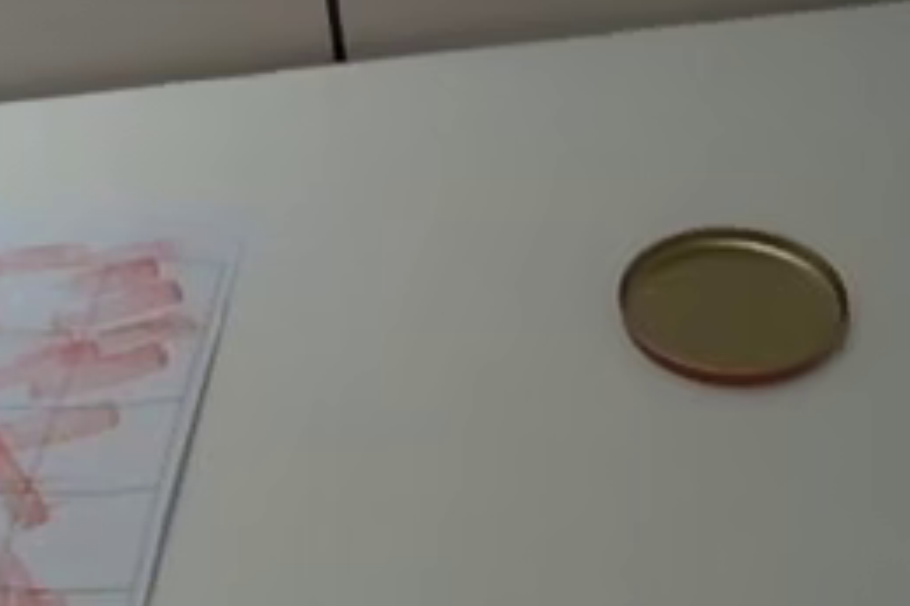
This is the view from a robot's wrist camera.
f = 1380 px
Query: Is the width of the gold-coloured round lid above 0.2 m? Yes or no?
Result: no
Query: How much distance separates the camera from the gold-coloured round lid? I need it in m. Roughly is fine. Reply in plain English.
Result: Around 0.40 m.
